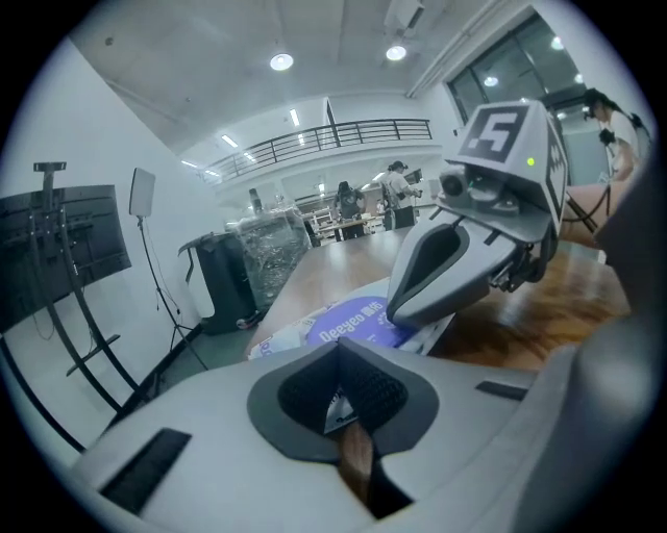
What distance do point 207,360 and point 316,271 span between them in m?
1.580

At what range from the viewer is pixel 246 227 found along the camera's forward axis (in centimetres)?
109.1

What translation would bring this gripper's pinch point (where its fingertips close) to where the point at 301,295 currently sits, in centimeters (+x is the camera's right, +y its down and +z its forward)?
(-7.0, 0.2, 17.2)

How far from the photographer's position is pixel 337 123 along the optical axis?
413.7 centimetres

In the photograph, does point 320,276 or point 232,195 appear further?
point 232,195

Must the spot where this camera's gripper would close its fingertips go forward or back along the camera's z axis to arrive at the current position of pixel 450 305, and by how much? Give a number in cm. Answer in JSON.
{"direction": "back", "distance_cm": 2.0}

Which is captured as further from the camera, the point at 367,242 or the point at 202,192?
the point at 202,192

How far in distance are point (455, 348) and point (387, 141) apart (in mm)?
5672

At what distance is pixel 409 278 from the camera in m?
0.120

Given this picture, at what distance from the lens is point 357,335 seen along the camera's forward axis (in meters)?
0.121

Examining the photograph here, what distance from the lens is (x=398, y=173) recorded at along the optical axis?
8.114ft

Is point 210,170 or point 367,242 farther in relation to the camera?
point 210,170

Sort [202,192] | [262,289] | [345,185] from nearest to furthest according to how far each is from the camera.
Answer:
1. [262,289]
2. [202,192]
3. [345,185]

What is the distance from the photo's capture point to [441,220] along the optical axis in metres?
0.123

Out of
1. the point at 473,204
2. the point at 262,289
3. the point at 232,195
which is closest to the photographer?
the point at 473,204

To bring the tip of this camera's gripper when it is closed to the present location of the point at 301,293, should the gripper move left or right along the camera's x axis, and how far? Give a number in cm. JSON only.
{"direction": "left", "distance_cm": 7.2}

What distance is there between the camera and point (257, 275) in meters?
1.196

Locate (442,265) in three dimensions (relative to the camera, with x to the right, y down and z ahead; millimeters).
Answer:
(78, 1, 102)

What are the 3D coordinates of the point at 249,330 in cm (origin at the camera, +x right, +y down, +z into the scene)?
(-93.0, 71.3, 150.8)

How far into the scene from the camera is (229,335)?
4.738 ft

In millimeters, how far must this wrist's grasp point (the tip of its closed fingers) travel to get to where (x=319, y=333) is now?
29

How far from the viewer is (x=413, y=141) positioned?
156.77 inches

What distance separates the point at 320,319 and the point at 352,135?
5.713 m

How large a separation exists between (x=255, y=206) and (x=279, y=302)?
1388 mm

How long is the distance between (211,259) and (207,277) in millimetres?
194

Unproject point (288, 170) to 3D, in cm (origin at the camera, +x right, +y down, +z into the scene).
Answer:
(-132.1, -265.1, 390.3)

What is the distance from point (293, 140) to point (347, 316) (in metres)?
5.672
